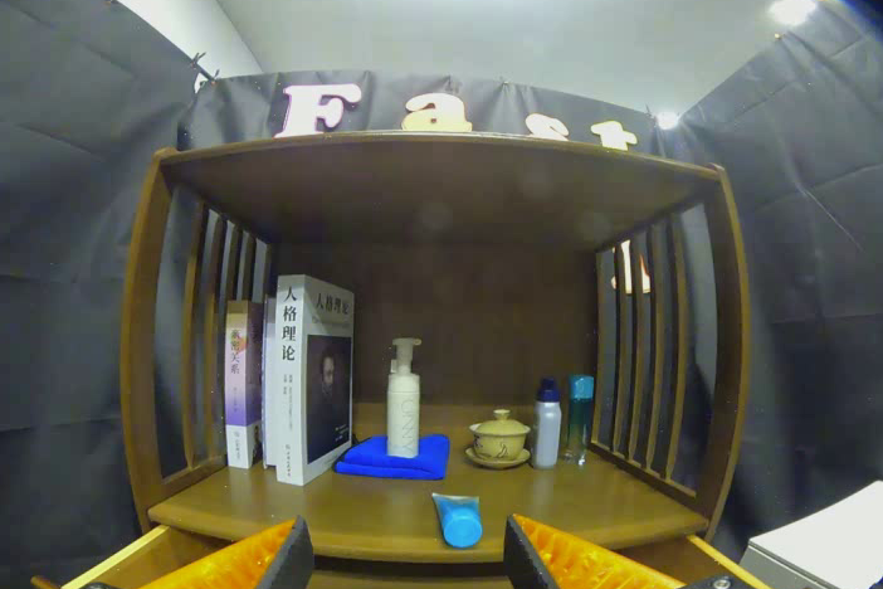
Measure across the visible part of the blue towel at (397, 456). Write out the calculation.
True span ≈ 13.9 cm
Edge pixels: (342, 456), (448, 456)
Apparent span = 448 − 342 = 106 px
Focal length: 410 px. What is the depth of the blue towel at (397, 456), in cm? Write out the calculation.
Depth = focal length × true span / apparent span = 410 × 13.9 / 106 = 53.8 cm
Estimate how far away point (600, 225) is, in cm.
48.8
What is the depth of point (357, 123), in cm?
111.2
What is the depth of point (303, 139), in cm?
31.0
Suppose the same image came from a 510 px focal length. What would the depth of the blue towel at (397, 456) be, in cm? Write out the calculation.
Depth = focal length × true span / apparent span = 510 × 13.9 / 106 = 66.9 cm
